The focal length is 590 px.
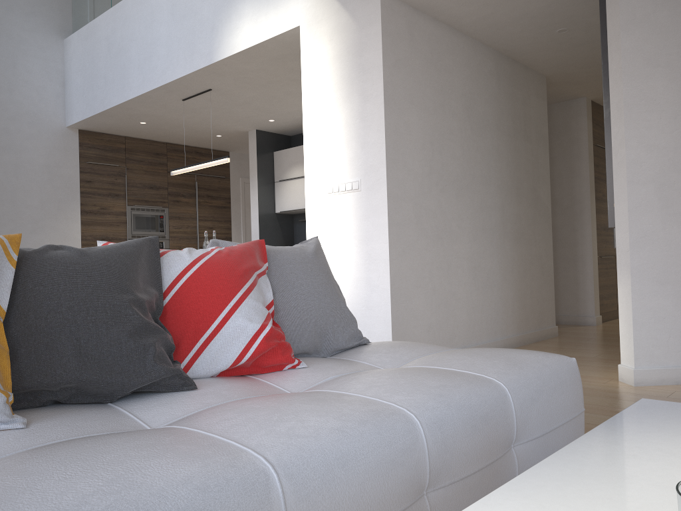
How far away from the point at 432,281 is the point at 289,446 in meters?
3.15

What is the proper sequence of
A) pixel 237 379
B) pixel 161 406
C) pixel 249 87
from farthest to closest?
pixel 249 87 > pixel 237 379 > pixel 161 406

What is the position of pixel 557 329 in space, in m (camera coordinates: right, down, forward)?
(2.07, 0.71, 5.62)

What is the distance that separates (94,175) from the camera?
7.28m

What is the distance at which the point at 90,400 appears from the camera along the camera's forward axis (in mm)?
1367

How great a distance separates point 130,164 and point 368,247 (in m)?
4.88

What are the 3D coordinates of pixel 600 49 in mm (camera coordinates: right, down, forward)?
(2203, -1746, 5002)

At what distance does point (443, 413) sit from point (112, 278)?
2.86 feet

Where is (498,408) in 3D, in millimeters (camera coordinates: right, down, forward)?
(407, 395, 1519)

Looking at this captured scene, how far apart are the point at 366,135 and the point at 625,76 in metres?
1.56

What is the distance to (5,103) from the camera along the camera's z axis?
6.56 m

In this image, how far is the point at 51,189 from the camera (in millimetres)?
6894

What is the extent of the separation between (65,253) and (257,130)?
6208 mm

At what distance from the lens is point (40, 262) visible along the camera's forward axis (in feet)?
4.69

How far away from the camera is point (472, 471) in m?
1.39

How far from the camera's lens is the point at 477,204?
462 centimetres

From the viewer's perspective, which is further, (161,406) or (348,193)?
(348,193)

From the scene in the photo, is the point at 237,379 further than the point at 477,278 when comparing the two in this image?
No

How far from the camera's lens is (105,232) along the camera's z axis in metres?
7.35

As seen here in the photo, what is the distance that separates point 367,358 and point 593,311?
5.19 metres

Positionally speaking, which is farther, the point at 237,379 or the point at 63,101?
the point at 63,101

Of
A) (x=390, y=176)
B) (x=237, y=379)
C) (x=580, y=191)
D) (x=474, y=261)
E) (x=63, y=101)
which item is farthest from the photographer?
(x=63, y=101)

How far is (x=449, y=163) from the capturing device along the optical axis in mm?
4336
